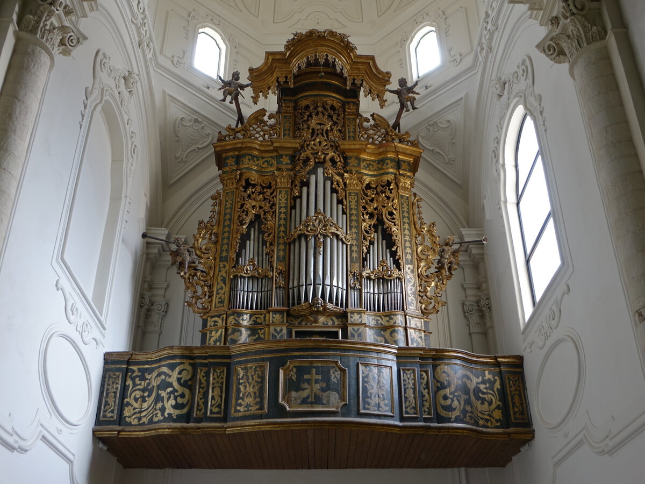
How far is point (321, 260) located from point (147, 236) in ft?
10.3

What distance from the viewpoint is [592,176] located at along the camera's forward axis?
6.89 meters

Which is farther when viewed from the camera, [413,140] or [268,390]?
[413,140]

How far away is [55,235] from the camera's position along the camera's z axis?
7.53 m

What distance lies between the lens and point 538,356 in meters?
8.57

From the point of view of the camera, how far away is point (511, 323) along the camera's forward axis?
9.91 meters

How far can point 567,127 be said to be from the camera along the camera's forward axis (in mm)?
7621

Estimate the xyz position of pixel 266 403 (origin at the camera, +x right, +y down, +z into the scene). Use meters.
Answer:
(-0.67, 1.93, 8.30)

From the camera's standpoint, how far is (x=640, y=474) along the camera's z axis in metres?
5.82

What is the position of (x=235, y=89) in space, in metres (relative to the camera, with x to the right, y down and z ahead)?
(-1.48, -2.58, 11.72)

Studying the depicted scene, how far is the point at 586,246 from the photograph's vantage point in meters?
7.03

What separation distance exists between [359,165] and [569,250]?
436 centimetres

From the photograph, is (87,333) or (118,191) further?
(118,191)

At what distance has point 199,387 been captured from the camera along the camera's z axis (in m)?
8.73

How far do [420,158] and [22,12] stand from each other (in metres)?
7.20

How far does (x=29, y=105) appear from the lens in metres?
6.30

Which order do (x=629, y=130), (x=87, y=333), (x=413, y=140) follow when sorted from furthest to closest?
(x=413, y=140) > (x=87, y=333) > (x=629, y=130)

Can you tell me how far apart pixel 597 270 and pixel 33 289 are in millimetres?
5562

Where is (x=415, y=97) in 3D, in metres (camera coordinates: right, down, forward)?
(1.68, -2.62, 12.57)

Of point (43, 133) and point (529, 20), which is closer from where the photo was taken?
point (43, 133)

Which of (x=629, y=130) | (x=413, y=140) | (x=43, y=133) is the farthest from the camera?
(x=413, y=140)

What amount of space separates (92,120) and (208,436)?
14.2 ft

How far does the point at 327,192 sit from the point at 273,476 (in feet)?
13.9
